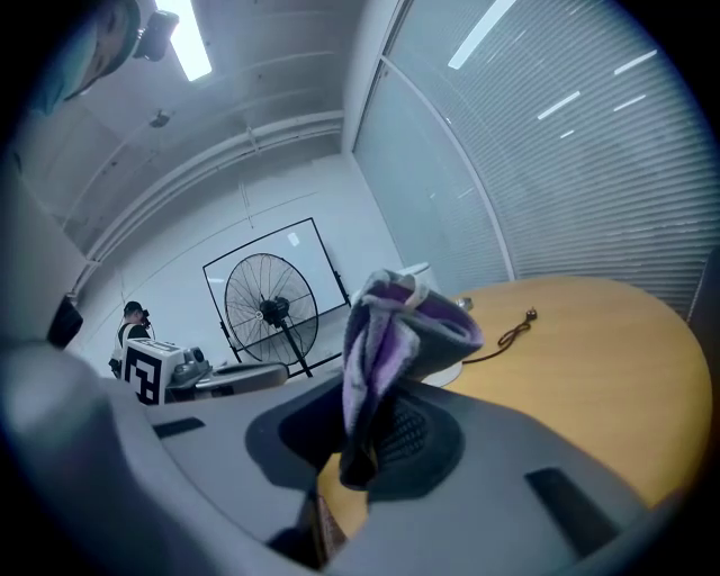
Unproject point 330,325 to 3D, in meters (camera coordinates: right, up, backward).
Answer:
(-0.342, -0.415, -1.818)

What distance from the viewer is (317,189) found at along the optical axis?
186.3 centimetres

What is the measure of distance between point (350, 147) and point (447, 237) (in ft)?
5.232

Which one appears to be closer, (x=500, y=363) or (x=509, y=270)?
(x=500, y=363)

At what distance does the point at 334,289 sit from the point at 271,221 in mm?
1135

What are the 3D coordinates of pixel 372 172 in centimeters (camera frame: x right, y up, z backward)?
(11.7, 117.3, -153.8)

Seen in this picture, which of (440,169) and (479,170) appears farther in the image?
(440,169)

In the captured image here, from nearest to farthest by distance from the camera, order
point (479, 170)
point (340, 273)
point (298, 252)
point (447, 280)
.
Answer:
1. point (479, 170)
2. point (447, 280)
3. point (298, 252)
4. point (340, 273)

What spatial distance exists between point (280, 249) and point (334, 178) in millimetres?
1147

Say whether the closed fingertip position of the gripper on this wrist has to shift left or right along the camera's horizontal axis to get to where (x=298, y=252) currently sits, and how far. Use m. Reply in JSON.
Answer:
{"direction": "left", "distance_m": 0.593}

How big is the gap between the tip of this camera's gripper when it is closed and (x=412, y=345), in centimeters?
5.2

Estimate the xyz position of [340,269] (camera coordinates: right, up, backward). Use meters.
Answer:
(-0.235, 0.204, -1.873)

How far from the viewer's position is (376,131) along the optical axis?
1.154 m

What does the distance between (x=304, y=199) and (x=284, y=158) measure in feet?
2.454

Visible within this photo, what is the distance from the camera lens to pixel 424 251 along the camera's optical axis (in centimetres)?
135.2

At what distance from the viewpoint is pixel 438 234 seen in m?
1.120

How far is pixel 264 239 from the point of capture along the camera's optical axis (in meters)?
1.490

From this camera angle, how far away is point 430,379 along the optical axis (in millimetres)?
336

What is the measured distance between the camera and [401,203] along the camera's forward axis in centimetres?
135.8

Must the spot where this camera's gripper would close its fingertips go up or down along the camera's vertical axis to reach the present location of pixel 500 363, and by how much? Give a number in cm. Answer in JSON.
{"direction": "down", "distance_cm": 12.2}

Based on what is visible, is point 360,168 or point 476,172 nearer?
point 476,172

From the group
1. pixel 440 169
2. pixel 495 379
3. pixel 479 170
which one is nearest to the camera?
pixel 495 379

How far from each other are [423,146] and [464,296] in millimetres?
948

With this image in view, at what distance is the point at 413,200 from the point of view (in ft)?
3.952

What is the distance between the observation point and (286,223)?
71.07 inches

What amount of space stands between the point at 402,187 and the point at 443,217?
1.571 ft

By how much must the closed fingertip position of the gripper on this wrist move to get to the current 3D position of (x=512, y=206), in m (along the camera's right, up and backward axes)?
(0.691, 0.422, -0.470)
